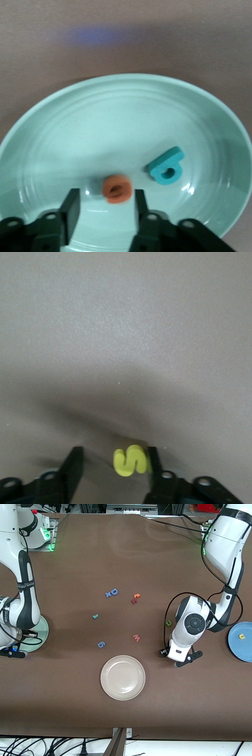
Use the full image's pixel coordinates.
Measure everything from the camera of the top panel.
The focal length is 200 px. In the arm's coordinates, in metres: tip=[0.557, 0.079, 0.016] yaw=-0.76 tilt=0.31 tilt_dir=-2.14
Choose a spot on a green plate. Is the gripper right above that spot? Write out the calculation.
Green plate: pixel (31, 131)
Where the gripper would land: (108, 197)
Gap right in the picture ~ -0.050 m
Gap up in the picture ~ 0.061 m
Picture right, in the arm's axes = (cos(yaw), sin(yaw)) = (cos(-0.76), sin(-0.76)) = (0.725, -0.689)
Picture up, in the arm's axes = (-sin(yaw), cos(yaw)) = (0.689, 0.725)
Move = gap right * picture right + gap up * picture up = -0.050 * (0.725, -0.689) + 0.061 * (0.689, 0.725) = (0.006, 0.079) m
Target = tip + move = (0.557, 0.079) + (0.006, 0.079) = (0.563, 0.158) m
Distance to move = sqrt(0.006**2 + 0.079**2) = 0.079 m
Lined up (within 0.02 m)? 0.079 >= 0.02, so no
